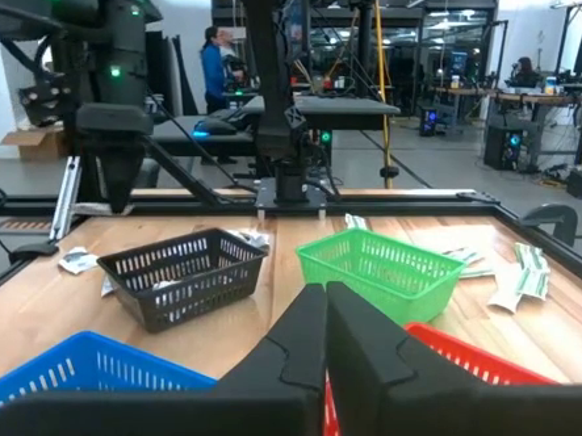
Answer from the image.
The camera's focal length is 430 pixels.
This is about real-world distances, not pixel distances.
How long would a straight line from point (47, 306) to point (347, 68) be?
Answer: 133.7 cm
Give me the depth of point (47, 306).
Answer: 47.5 cm
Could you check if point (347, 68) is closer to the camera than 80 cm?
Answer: nope
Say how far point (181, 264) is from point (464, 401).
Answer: 50.6 cm
